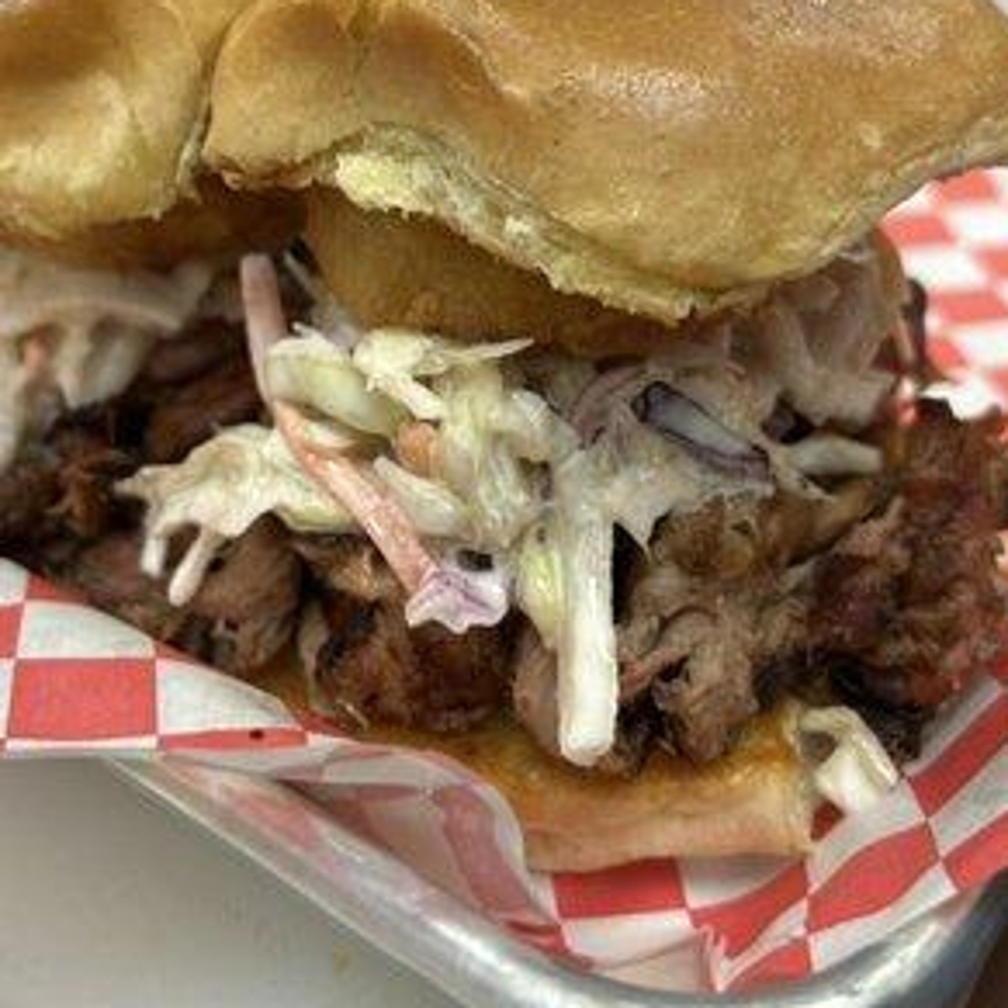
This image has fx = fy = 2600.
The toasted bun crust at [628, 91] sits 27.1 cm from the camera.
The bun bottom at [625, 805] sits 29.1 cm from the camera.
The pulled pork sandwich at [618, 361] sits 29.6 cm from the camera.
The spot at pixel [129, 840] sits 29.4 cm from the camera.
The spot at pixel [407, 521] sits 29.4 cm from the camera.
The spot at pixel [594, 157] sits 27.0 cm from the camera.
